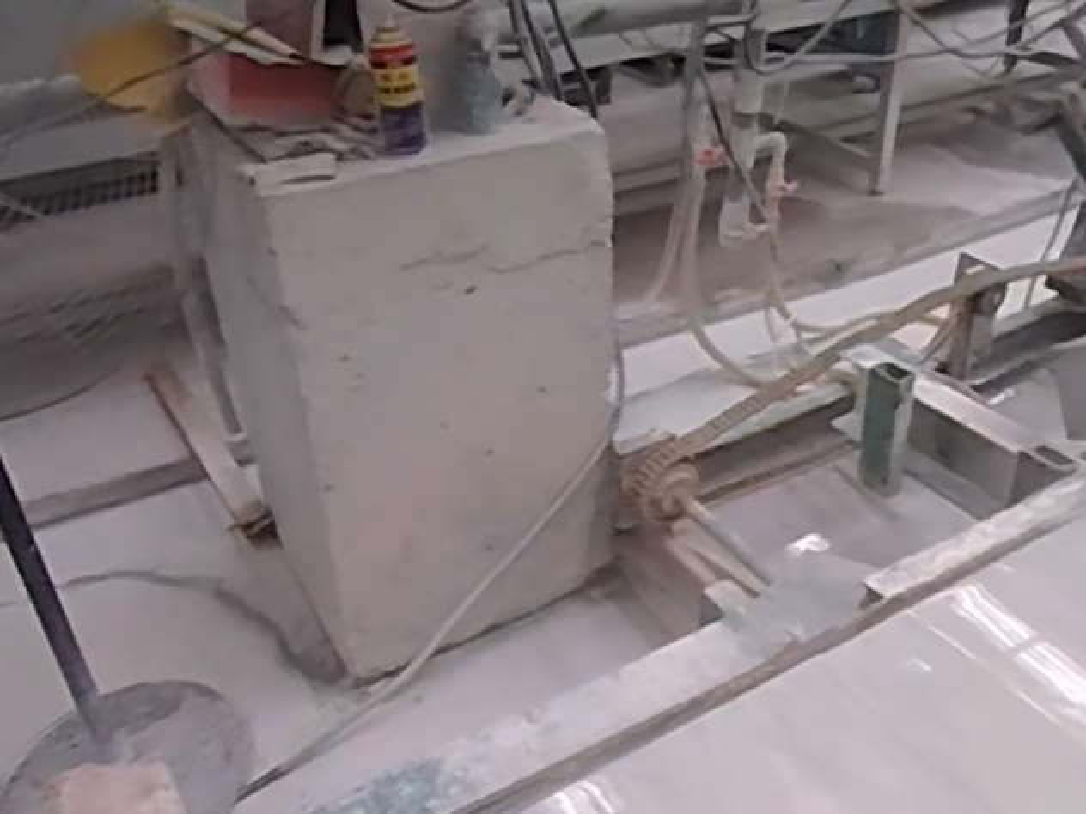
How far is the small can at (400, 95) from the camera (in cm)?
142.3
